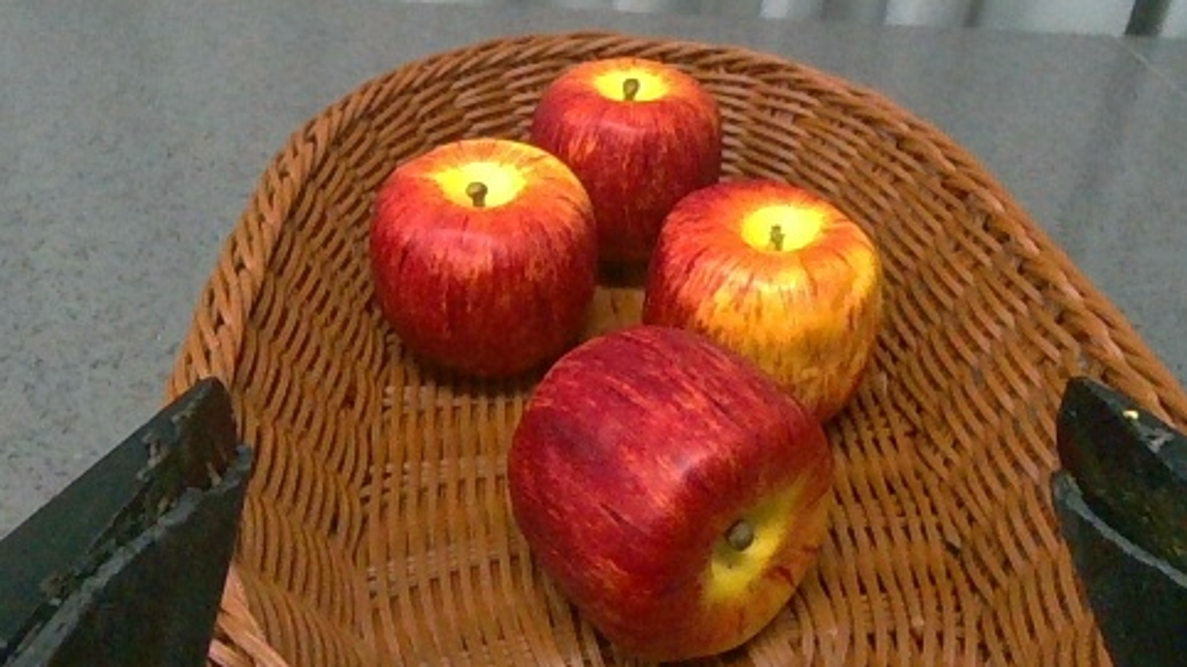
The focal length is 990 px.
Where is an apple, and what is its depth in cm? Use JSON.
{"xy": [671, 473], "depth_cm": 19.6}
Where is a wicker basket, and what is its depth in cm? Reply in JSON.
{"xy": [390, 626], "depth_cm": 23.3}
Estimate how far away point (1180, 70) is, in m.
0.593
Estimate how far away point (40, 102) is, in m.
0.505
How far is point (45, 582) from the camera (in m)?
0.068
